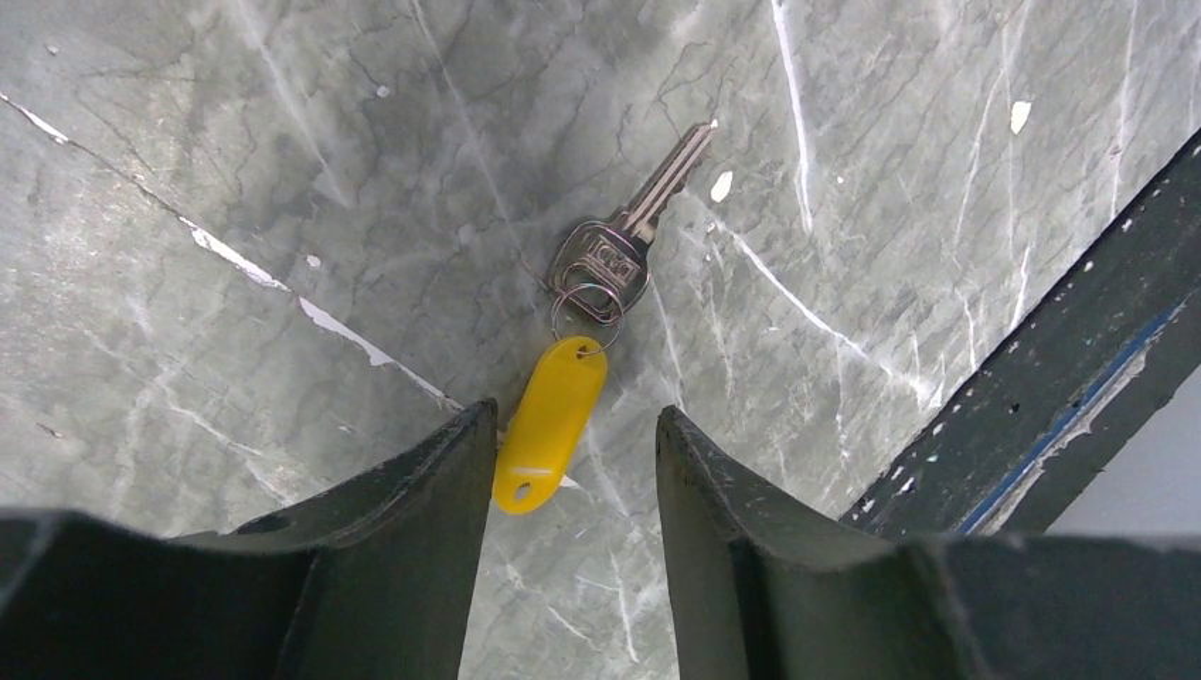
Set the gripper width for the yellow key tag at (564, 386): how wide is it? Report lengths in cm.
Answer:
1.7 cm
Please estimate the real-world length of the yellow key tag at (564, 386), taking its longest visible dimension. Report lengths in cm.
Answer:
4.9 cm
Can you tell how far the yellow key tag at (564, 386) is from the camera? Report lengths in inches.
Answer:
5.9 in
